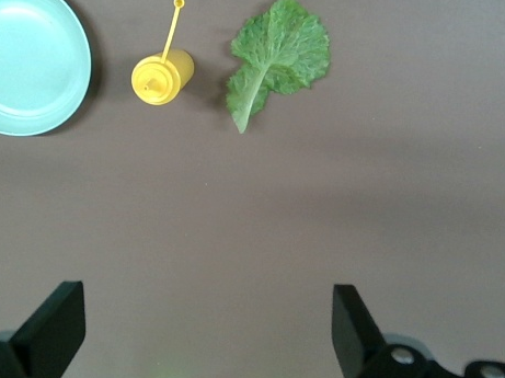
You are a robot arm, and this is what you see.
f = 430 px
the yellow squeeze bottle alignment move from the gripper's centerline (centimeters; positive means right and up):
(-6.1, +9.3)
the green lettuce leaf horizontal side vs hand:
right
required vertical gripper shift to the green lettuce leaf, wrist frame (centimeters; positive means up):
+13.4
